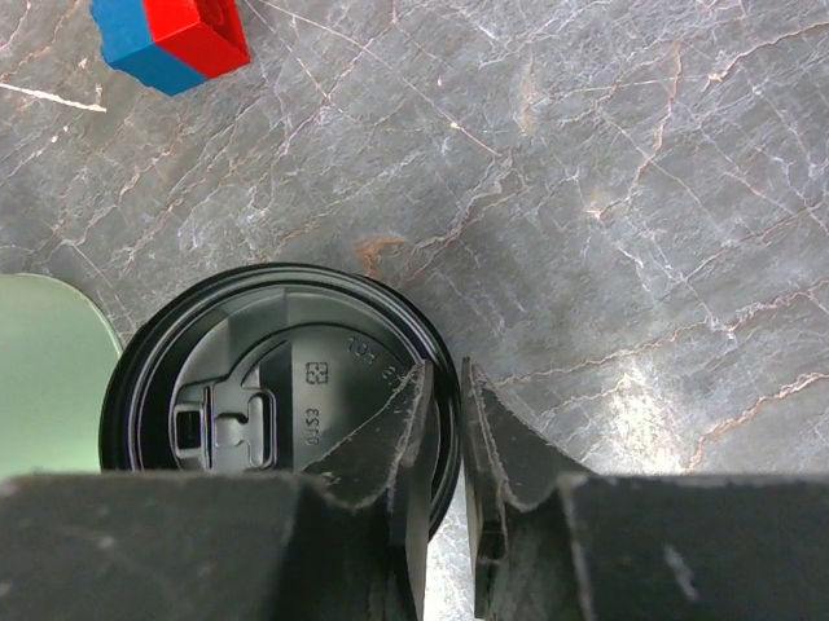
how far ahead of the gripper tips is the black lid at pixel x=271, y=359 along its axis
Looks like 9 mm.
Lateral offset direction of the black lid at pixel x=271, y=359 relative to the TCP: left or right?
left
